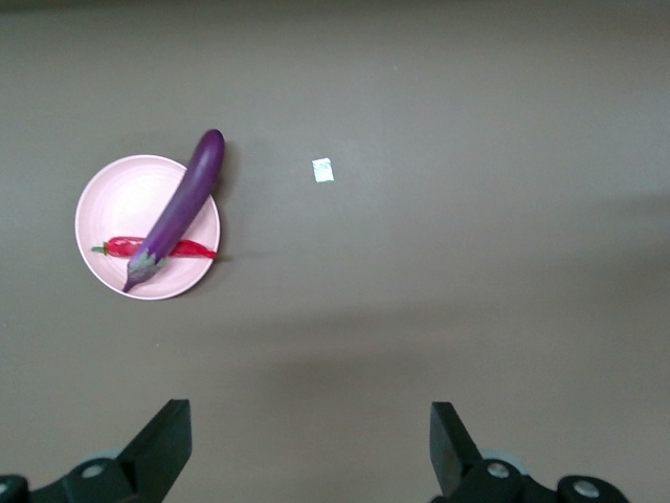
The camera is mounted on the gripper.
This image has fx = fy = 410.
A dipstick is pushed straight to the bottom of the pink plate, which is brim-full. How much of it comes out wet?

1.9 centimetres

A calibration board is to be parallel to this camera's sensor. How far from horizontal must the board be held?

4 deg

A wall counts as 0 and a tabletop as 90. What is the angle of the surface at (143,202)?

90 deg

